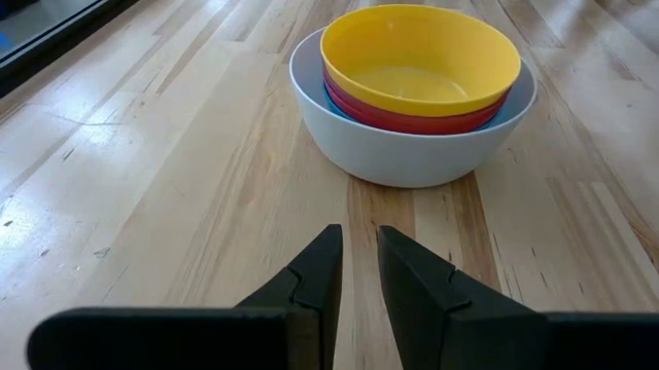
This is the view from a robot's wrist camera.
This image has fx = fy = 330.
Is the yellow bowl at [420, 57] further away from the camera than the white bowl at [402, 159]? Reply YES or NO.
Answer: YES
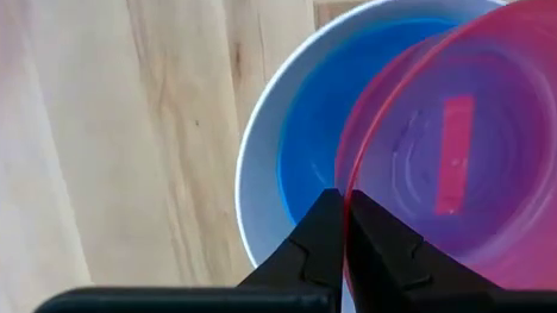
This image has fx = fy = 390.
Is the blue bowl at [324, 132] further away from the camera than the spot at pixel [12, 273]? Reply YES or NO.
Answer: NO
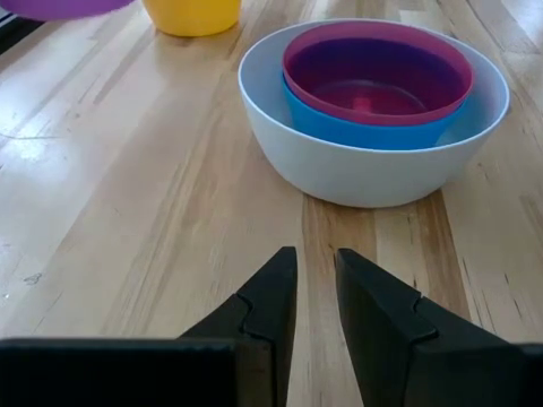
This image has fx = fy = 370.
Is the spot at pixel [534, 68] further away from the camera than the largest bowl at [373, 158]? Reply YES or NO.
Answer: YES
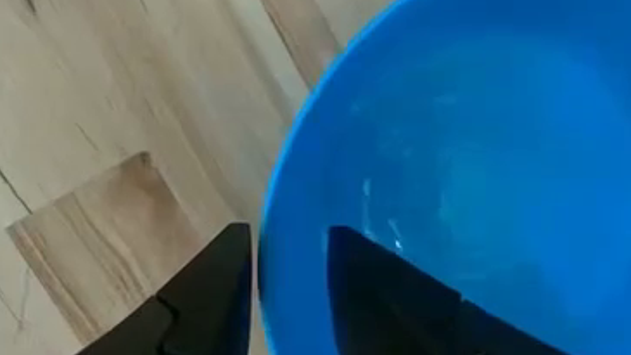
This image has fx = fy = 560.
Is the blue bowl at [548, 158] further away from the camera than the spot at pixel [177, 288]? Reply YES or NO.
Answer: YES
